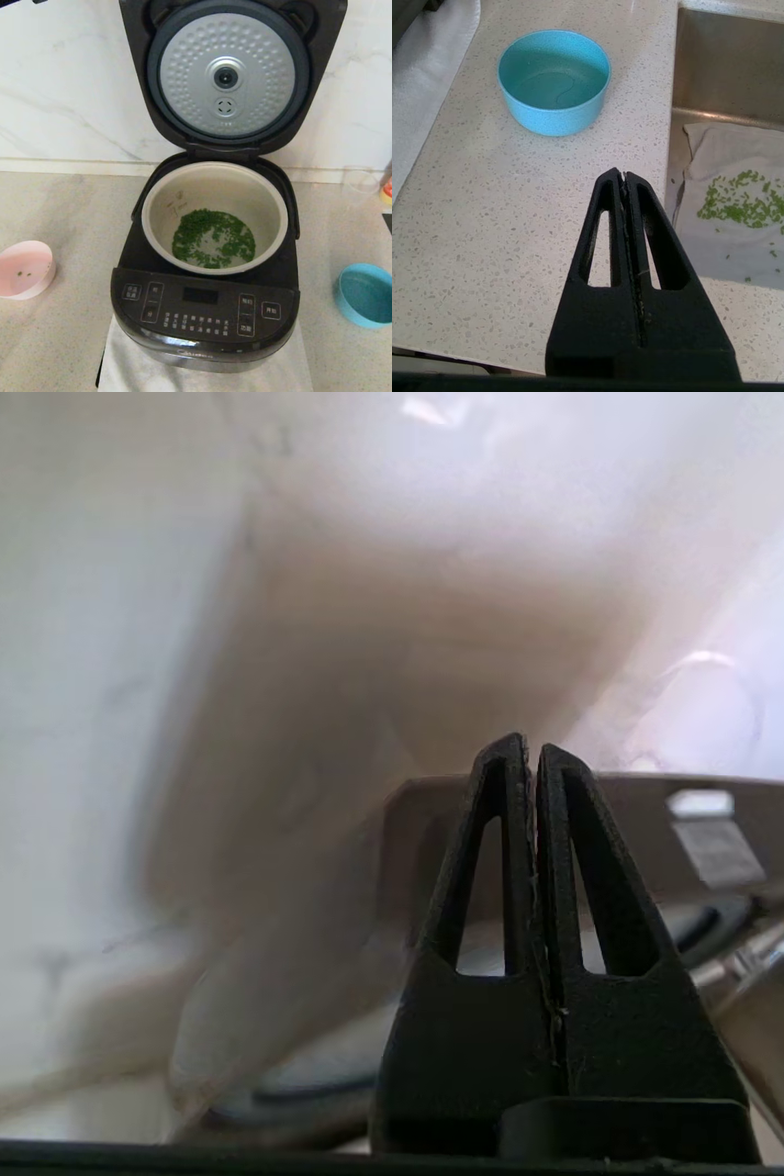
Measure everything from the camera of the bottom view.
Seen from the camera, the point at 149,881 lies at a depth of 35.6 centimetres.
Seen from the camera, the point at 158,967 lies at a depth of 40.5 centimetres.
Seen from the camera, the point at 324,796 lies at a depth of 35.9 centimetres.
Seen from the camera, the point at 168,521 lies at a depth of 23.0 centimetres.
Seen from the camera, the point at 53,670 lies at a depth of 25.6 centimetres.
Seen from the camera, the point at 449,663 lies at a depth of 32.5 centimetres.
